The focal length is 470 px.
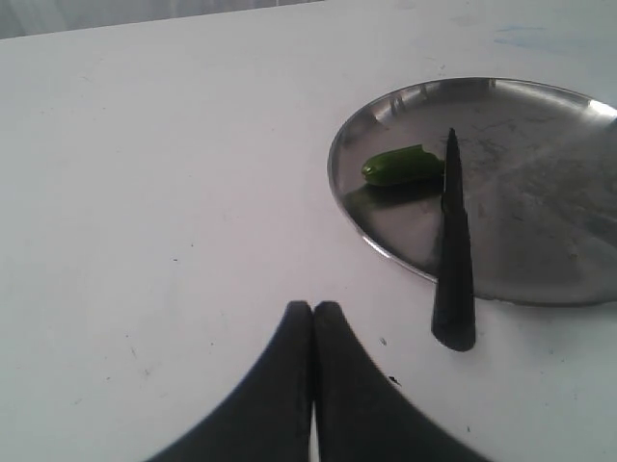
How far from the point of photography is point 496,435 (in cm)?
21.6

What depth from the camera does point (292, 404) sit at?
0.240 ft

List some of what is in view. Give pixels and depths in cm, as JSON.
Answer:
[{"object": "white table", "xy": [146, 192], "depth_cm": 36.8}]

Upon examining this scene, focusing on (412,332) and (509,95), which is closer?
(412,332)

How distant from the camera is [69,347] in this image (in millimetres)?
264

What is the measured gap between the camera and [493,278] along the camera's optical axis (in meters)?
0.284

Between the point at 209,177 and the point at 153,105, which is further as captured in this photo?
the point at 153,105

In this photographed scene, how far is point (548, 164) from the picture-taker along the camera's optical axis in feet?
1.202

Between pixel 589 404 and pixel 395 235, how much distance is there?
0.139m

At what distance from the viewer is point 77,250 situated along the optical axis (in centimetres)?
32.3

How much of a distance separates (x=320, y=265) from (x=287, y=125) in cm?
17.9

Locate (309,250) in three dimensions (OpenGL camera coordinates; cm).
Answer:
(0.2, -2.7, -31.1)

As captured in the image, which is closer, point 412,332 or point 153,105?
point 412,332

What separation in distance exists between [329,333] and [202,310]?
0.640 ft

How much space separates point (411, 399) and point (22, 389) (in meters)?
0.196

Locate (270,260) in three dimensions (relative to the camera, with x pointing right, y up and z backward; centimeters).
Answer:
(-2.4, -3.3, -30.6)

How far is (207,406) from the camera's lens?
9.17 inches

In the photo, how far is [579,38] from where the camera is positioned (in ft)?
1.783
